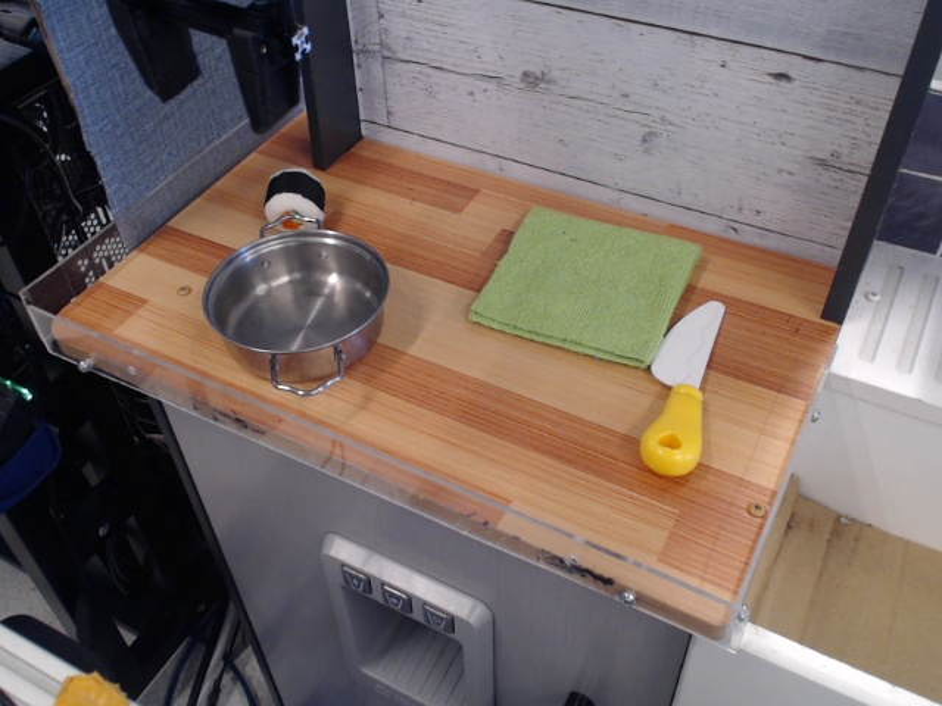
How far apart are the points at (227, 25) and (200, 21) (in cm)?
1.4
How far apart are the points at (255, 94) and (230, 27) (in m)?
0.027
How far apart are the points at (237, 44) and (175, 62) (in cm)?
6.7
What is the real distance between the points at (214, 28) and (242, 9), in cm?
1.4
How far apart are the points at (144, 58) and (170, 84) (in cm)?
1.8
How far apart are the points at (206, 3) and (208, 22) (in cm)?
0.8
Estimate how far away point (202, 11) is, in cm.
35.8
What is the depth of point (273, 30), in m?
0.346
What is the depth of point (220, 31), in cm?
36.0
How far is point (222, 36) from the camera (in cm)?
36.1
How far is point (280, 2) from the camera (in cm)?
33.5
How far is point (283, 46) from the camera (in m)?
0.348
